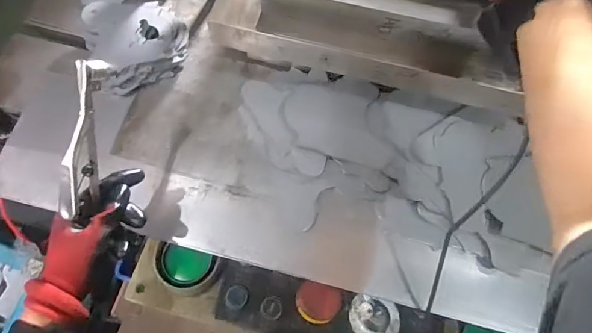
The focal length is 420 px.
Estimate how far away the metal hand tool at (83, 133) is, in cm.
42.7
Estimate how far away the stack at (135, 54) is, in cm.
65.2
